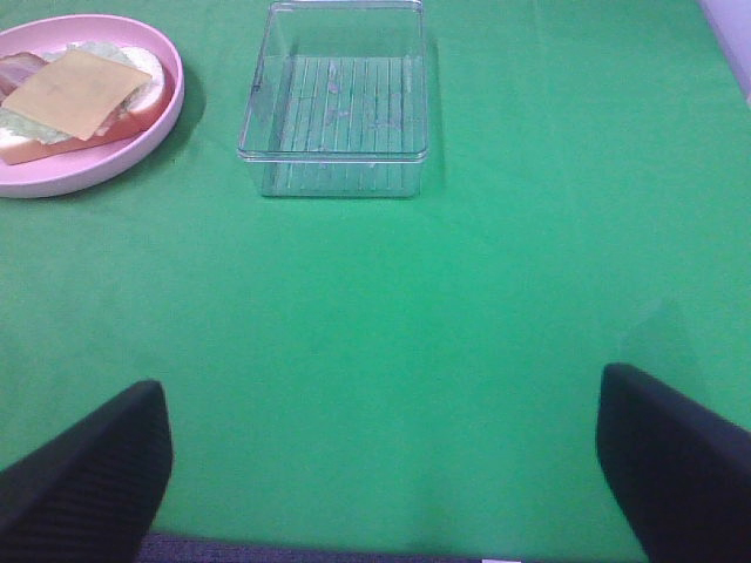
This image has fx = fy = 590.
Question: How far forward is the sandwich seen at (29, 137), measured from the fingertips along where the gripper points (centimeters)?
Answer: 35.7 centimeters

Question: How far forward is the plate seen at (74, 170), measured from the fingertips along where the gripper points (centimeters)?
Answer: 35.1 centimeters

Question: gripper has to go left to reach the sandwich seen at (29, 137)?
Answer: yep

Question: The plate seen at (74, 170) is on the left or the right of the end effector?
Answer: left

